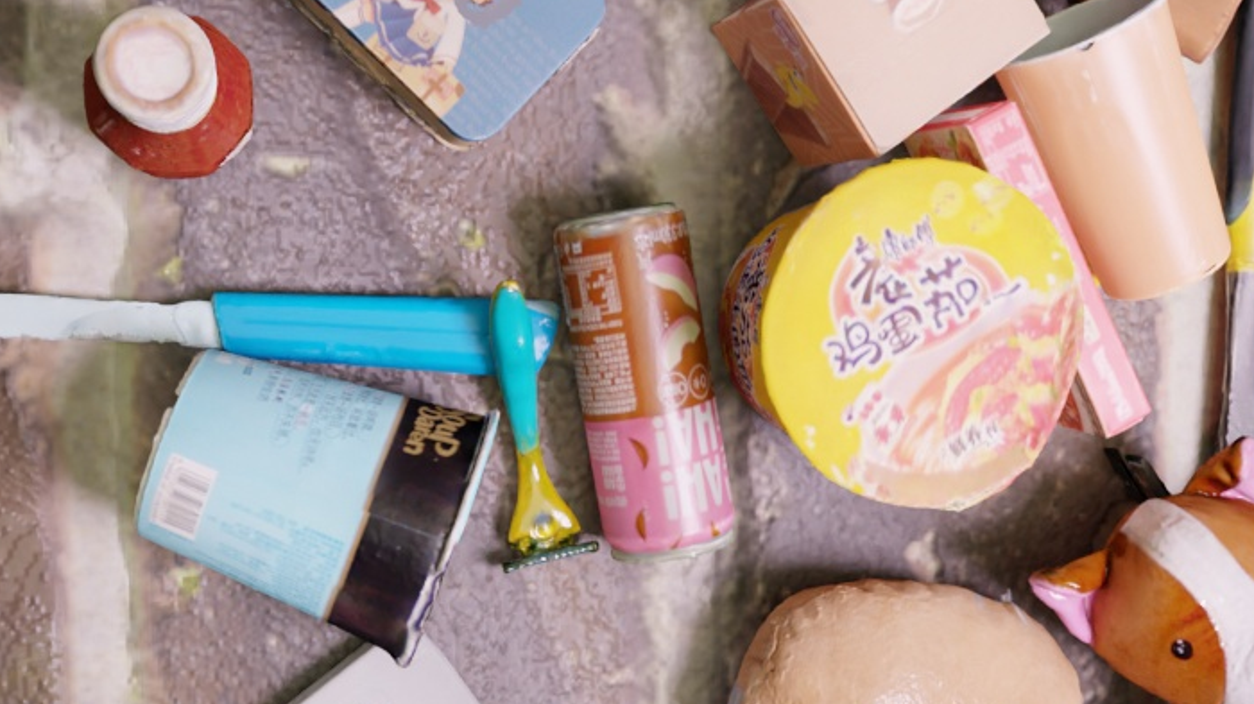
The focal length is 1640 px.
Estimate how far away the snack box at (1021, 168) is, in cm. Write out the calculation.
Endpoints: (951, 110), (1131, 428)
Physical size: about 16.2 cm
Size in the image = sqrt((1131 - 951)^2 + (428 - 110)^2) = 365 px
Depth = focal length * physical size / size in the image = 1640 * 16.2 / 365 = 72.8 cm
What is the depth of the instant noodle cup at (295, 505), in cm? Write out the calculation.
Endpoints: (164, 416), (463, 533)
Physical size: about 12.8 cm
Size in the image = sqrt((463 - 164)^2 + (533 - 416)^2) = 321 px
Depth = focal length * physical size / size in the image = 1640 * 12.8 / 321 = 65.4 cm
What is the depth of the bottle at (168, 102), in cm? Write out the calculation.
Endpoints: (168, 6), (168, 178)
Physical size: about 6.0 cm
Size in the image = 178 - 6 = 172 px
Depth = focal length * physical size / size in the image = 1640 * 6.0 / 172 = 57.2 cm
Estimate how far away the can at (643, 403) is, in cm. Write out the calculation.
Endpoints: (613, 211), (673, 556)
Physical size: about 14.9 cm
Size in the image = sqrt((673 - 613)^2 + (556 - 211)^2) = 350 px
Depth = focal length * physical size / size in the image = 1640 * 14.9 / 350 = 69.8 cm
